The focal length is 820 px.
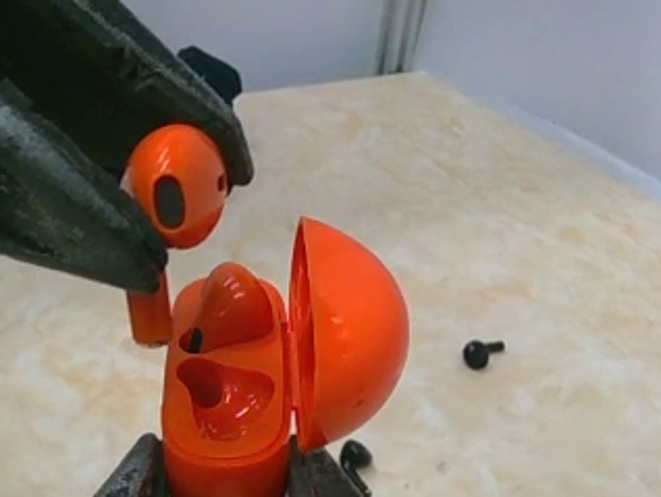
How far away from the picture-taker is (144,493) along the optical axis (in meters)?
0.11

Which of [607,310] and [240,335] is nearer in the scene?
[240,335]

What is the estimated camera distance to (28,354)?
43.5cm

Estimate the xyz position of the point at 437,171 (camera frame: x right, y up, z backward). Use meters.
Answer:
(0.088, 0.062, -0.703)

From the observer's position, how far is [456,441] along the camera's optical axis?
421mm

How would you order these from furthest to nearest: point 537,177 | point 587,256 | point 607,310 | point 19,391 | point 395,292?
point 537,177
point 587,256
point 607,310
point 19,391
point 395,292

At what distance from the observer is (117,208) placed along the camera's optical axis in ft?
0.32

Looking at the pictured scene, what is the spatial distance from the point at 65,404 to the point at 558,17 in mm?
591

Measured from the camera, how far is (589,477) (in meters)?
0.41

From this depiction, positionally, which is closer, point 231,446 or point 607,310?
point 231,446

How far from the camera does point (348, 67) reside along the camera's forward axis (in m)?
0.94

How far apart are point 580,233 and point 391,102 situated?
0.872 ft

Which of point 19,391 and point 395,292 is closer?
point 395,292

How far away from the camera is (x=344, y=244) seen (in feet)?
0.44

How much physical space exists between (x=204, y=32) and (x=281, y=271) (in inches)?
14.75

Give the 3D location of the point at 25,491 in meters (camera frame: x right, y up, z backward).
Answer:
(-0.139, -0.111, -0.353)

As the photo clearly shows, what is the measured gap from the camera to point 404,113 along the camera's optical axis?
2.642ft

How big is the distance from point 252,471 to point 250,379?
0.02 metres

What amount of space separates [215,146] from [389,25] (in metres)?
0.86

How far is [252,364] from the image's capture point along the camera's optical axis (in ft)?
0.44

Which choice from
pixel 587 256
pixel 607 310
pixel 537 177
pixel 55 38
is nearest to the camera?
pixel 55 38

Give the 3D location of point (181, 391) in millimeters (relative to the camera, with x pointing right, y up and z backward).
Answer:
(-24, -23, -129)

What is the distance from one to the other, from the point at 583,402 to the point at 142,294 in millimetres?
401
